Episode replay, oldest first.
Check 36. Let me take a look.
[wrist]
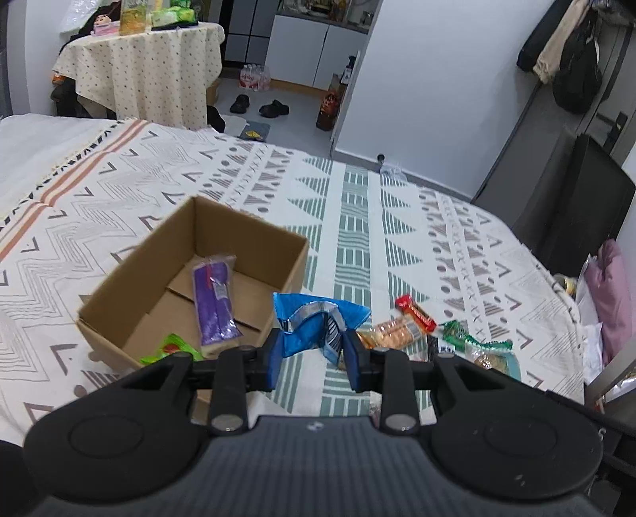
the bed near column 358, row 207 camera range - 0.57 metres.
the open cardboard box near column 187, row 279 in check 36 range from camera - 0.35 metres.
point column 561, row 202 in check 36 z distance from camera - 0.57 metres.
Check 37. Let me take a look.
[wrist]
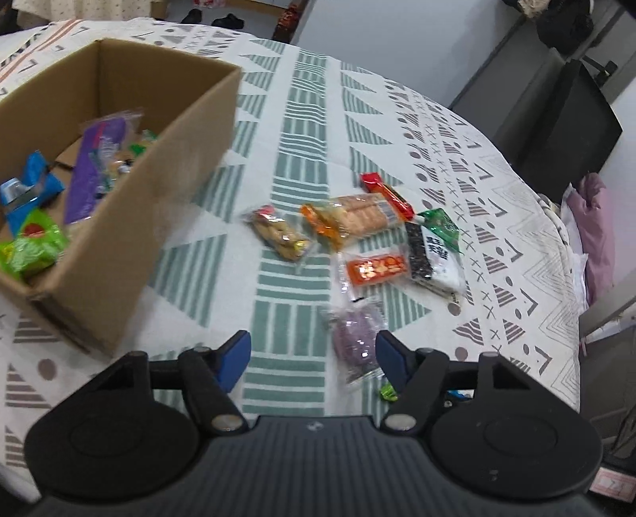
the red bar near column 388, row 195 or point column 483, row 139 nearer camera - The red bar near column 388, row 195.
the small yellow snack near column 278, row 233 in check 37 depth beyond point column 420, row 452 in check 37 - 0.17 metres.
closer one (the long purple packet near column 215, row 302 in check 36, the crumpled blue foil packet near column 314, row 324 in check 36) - The crumpled blue foil packet.
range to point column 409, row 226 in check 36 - 0.56 metres.
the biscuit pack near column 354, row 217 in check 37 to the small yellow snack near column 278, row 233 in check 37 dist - 0.07 metres.
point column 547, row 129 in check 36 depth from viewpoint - 0.99 metres.
